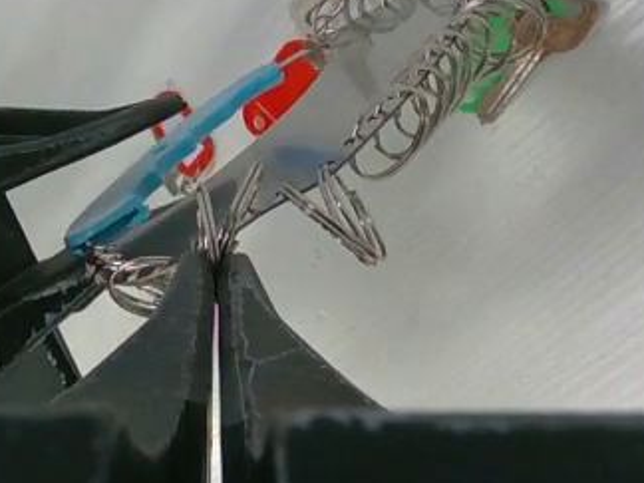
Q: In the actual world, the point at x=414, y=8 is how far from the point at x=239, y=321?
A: About 19.7 cm
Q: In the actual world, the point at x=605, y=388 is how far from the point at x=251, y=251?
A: About 15.4 cm
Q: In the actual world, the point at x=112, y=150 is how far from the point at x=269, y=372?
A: About 33.7 cm
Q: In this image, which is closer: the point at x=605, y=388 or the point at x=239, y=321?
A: The point at x=239, y=321
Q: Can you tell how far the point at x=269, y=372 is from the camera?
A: About 8.9 cm
